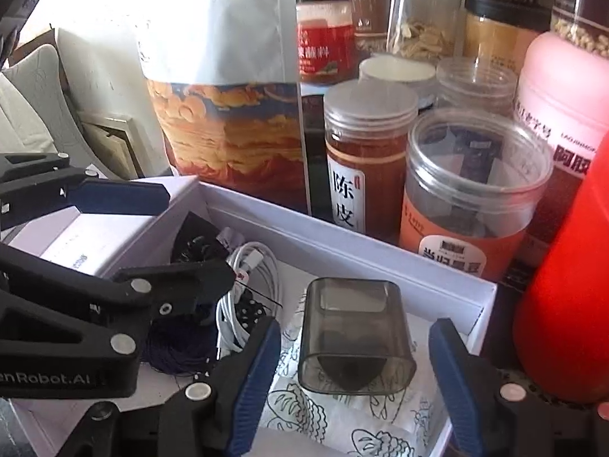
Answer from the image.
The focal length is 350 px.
the smoky plastic case aperture needed - 44mm
depth at the smoky plastic case - 132mm
